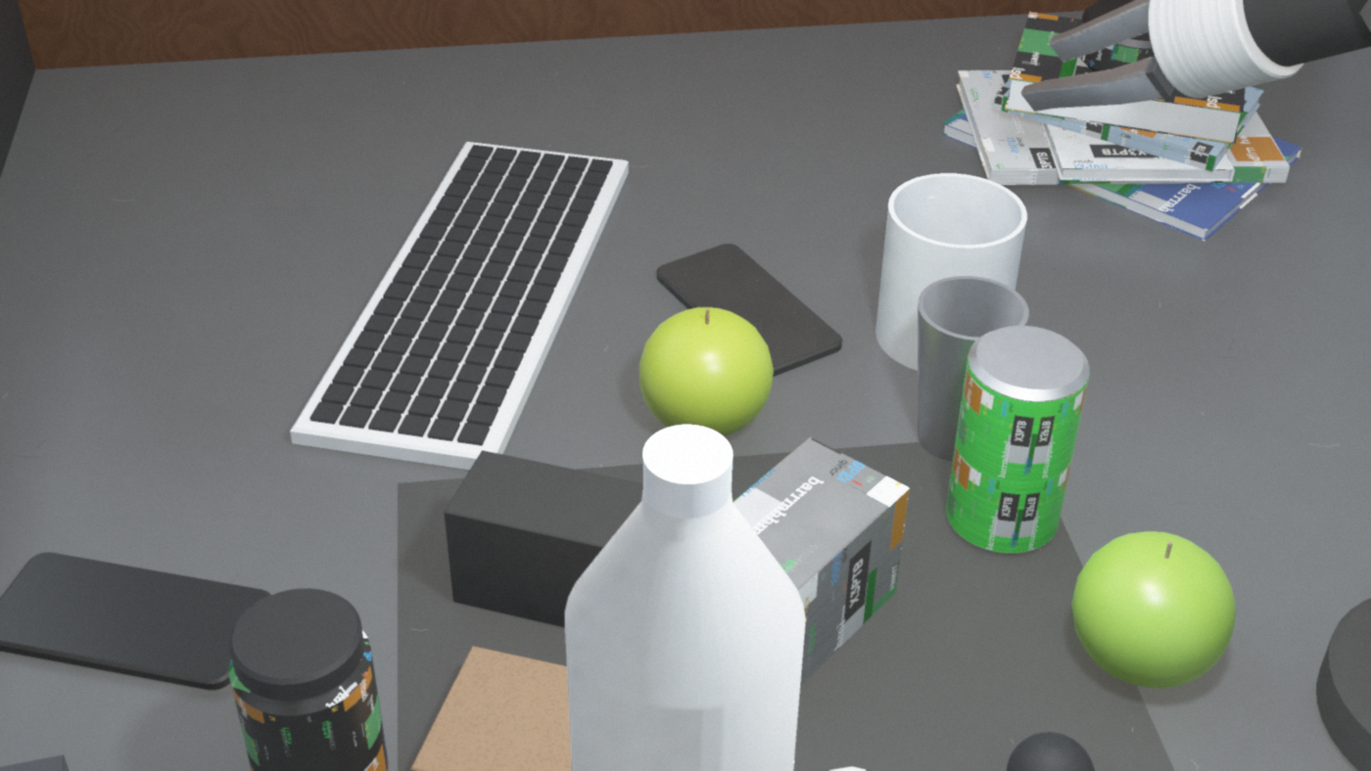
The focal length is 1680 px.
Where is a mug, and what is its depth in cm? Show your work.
Pixel: (930, 261)
Edges: (883, 266), (1015, 280)
Span in pixels = √((1015 - 883)² + (280 - 266)²) = 133 px
Physical span ≈ 8.5 cm
Distance from the camera = focal length × physical span / span in pixels = 1680 × 8.5 / 133 = 107.4 cm
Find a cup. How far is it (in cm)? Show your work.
Pixel: (950, 351)
Edges: (917, 412), (989, 278)
Span in pixels = √((989 - 917)² + (412 - 278)²) = 152 px
Physical span ≈ 9.2 cm
Distance from the camera = focal length × physical span / span in pixels = 1680 × 9.2 / 152 = 101.7 cm
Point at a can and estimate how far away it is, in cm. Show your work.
Pixel: (1016, 438)
Edges: (991, 550), (1036, 327)
Span in pixels = √((1036 - 991)² + (550 - 327)²) = 227 px
Physical span ≈ 13.2 cm
Distance from the camera = focal length × physical span / span in pixels = 1680 × 13.2 / 227 = 97.7 cm
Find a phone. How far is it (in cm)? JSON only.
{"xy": [123, 619], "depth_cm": 91.7}
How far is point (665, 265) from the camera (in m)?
1.19
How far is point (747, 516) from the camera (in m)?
0.88
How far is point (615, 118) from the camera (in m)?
1.37
